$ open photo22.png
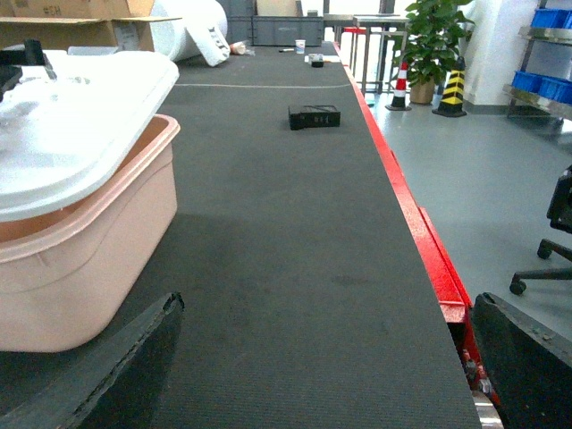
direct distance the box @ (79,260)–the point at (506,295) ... 162.3 centimetres
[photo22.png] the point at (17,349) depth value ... 31.9 centimetres
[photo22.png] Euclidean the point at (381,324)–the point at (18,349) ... 33.9 centimetres
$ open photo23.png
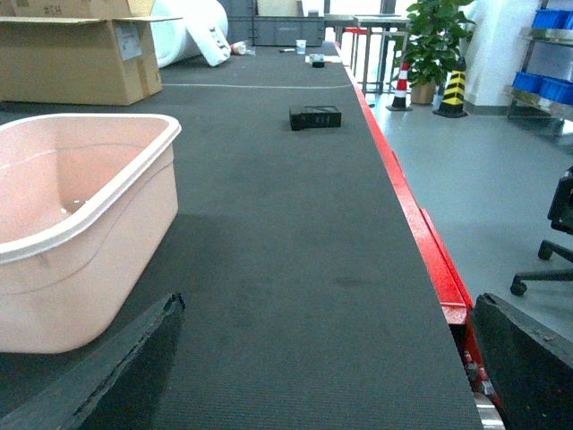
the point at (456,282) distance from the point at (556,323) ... 127.8 centimetres
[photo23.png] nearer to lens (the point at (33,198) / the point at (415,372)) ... The point at (415,372)
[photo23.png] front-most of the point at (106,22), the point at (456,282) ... The point at (456,282)
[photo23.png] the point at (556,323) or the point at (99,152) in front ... The point at (99,152)
